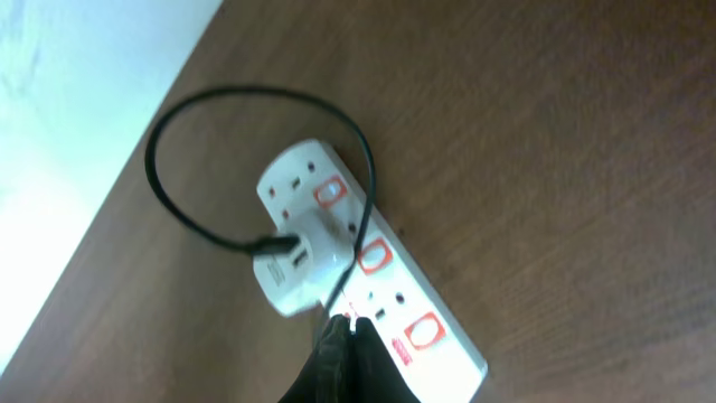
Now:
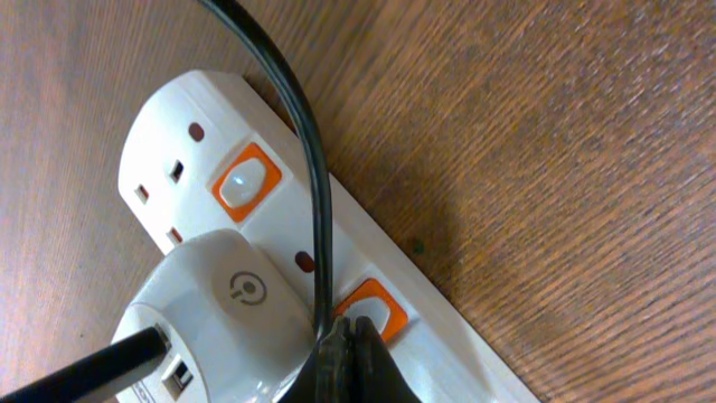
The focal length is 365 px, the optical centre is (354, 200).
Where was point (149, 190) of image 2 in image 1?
[276, 192]
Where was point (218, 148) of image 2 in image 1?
[320, 175]
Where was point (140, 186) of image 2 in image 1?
[271, 189]
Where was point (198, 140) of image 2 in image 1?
[311, 170]
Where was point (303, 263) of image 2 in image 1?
[351, 229]
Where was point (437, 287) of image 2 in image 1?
[409, 253]
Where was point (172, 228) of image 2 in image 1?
[285, 210]
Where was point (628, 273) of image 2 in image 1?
[484, 248]
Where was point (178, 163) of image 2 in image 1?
[297, 180]
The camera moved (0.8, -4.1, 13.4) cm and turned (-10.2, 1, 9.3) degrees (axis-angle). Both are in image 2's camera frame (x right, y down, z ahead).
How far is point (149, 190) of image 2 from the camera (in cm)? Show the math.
Match in image 1: (276, 192)
Lens distortion: small
Corrected for the turn = (276, 192) rotated by (10.2, -1, -9.3) degrees = (262, 140)
Disparity in x = 262 - 149 = 113 px
Pixels from centre = 262 - 354 = -92 px
Depth = (focal length * move right - pixels from centre * move ahead) / disparity = (365 * 0.8 - (-92) * 13.4) / 113 = (292 - (-1232.8)) / 113 = 1524.8 / 113 = 13.5 cm
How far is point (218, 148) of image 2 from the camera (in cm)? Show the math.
Match in image 1: (320, 175)
Lens distortion: small
Corrected for the turn = (320, 175) rotated by (10.2, -1, -9.3) degrees = (303, 115)
Disparity in x = 303 - 218 = 85 px
Pixels from centre = 303 - 354 = -51 px
Depth = (focal length * move right - pixels from centre * move ahead) / disparity = (365 * 0.8 - (-51) * 13.4) / 85 = (292 - (-683.4)) / 85 = 975.4 / 85 = 11.5 cm
